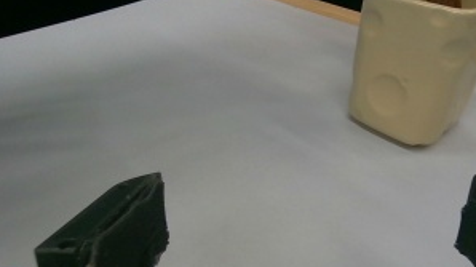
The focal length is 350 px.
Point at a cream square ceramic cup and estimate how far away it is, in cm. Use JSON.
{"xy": [425, 40], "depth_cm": 22.1}
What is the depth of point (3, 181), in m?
0.26
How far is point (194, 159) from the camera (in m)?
0.27
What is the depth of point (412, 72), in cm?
23.8
